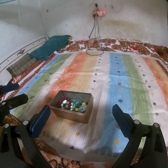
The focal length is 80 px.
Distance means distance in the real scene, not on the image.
Prompt: How far is the point at <38, 24> located from the point at <115, 140>?
Response: The point at <38, 24> and the point at <115, 140> sit about 1693 mm from each other.

Prompt: What's the camera depth reading for the white headboard at <18, 54>?
Response: Along the camera's viewing axis, the white headboard at <18, 54> is 747 mm out.

Prompt: how far apart the point at <45, 134> and the white headboard at <18, 54>
Response: Straight-line distance, the point at <45, 134> to the white headboard at <18, 54>: 1083 mm.

Prompt: What depth would a depth sensor at the camera report for the point at <38, 24>?
Response: Relative to the camera, the point at <38, 24> sits at a depth of 922 mm.

Prompt: distance camera the point at <80, 117>
Response: In camera coordinates, the point at <80, 117> has a depth of 241 mm.

Prompt: how far away is the point at <76, 118> from the camera in this shot
Response: The point at <76, 118> appears at a camera distance of 251 mm.

